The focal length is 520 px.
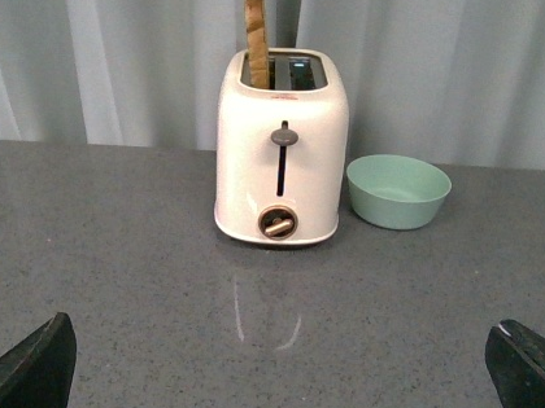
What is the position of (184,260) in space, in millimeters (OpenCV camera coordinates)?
(-91, 59, 531)

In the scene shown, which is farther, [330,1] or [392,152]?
[392,152]

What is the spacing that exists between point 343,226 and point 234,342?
9.12 inches

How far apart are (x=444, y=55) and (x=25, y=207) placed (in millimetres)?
562

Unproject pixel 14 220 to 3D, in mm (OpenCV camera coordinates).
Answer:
(-302, 20, 583)

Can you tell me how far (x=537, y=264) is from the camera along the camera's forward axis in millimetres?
564

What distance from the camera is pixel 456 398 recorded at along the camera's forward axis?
397 millimetres

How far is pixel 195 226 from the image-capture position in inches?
23.37

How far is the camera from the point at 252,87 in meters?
0.509

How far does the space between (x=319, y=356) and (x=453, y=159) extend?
0.467 meters

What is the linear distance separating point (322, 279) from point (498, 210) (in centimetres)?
28.4

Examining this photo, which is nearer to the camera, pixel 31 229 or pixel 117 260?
pixel 117 260

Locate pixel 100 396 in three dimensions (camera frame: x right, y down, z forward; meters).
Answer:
(-0.129, 0.145, 0.372)

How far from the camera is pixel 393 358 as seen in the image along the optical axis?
429 mm

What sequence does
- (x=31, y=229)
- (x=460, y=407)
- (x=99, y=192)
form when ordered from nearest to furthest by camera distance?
(x=460, y=407)
(x=31, y=229)
(x=99, y=192)

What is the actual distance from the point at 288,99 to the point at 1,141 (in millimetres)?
534

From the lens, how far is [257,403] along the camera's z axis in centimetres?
37.9

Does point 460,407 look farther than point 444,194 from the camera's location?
No

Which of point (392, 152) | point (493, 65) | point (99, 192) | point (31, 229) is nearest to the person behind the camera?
point (31, 229)

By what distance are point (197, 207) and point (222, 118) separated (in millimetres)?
164

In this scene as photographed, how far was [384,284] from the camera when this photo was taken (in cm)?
51.8

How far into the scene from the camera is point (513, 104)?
73.5 cm

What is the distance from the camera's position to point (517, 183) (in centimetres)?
74.0
